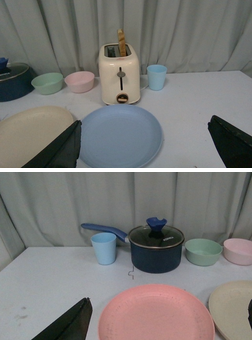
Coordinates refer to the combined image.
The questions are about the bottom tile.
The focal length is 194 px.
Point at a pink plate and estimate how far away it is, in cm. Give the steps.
Position in the image: (155, 332)
Edge pixels: (98, 328), (213, 328)
Apparent size = 213 − 98 = 115 px
Actual size ≈ 22.5 cm
Depth = focal length × actual size ÷ apparent size = 194 × 22.5 ÷ 115 = 38.0 cm
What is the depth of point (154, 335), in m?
0.387
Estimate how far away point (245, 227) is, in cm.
67.4
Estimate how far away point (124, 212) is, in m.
0.635
